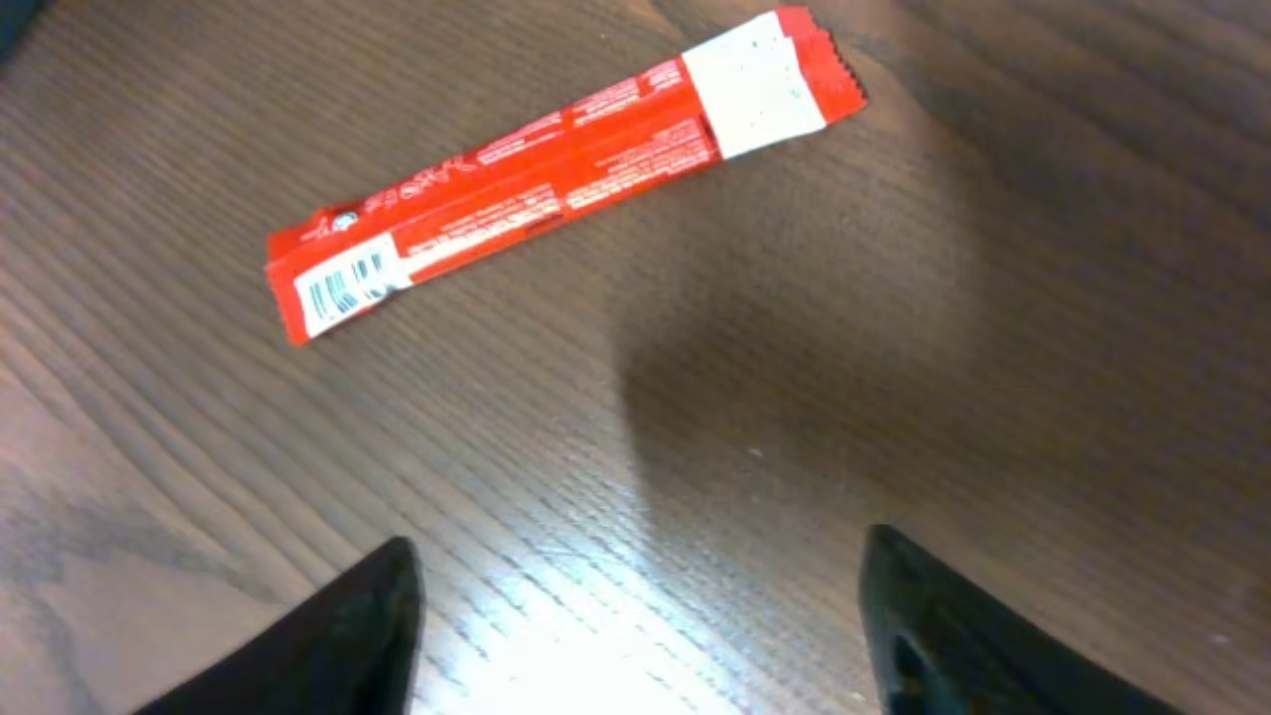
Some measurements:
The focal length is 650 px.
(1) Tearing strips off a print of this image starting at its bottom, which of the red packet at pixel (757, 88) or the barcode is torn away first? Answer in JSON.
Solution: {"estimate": "the barcode"}
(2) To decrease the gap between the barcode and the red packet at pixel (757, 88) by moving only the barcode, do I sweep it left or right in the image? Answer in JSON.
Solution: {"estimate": "right"}
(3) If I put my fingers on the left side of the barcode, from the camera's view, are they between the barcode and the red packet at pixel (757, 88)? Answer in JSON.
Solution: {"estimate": "no"}
